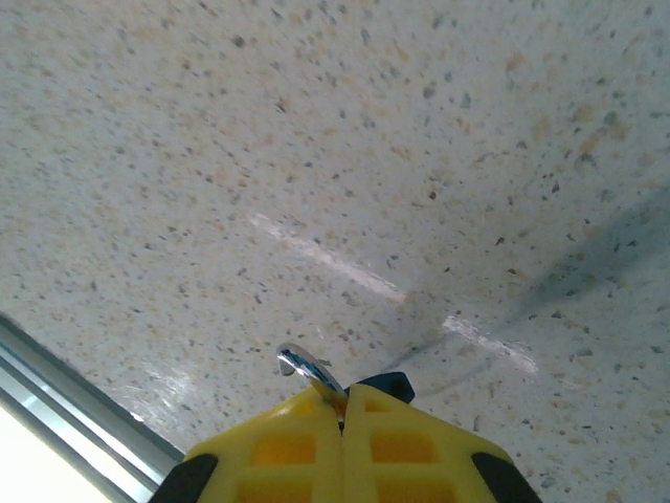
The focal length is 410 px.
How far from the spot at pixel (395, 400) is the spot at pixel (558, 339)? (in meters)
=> 0.058 meters
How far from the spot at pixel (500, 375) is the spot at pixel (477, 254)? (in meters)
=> 0.038 meters
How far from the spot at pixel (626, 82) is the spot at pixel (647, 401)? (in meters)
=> 0.081 meters
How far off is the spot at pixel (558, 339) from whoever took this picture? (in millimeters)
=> 112 millimeters
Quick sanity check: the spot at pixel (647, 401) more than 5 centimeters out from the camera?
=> Yes
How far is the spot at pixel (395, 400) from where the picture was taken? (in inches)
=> 3.2 inches
